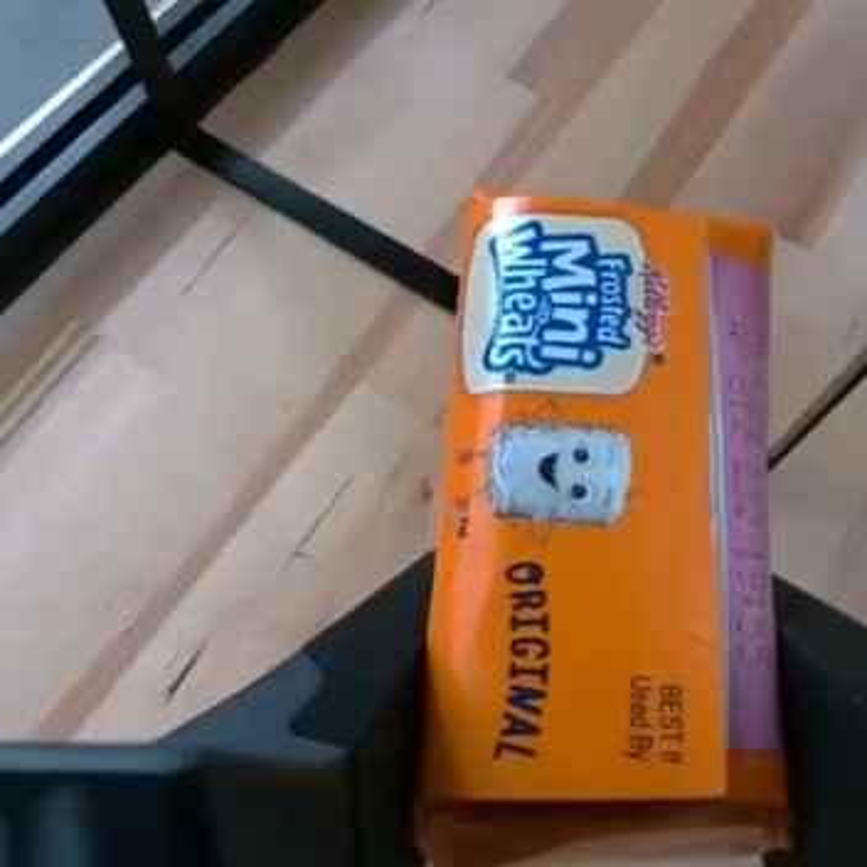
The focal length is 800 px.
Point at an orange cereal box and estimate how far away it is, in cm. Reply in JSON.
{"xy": [602, 725], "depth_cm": 7.1}
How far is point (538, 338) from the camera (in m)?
0.08
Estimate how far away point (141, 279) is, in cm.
23.0
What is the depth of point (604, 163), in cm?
25.4
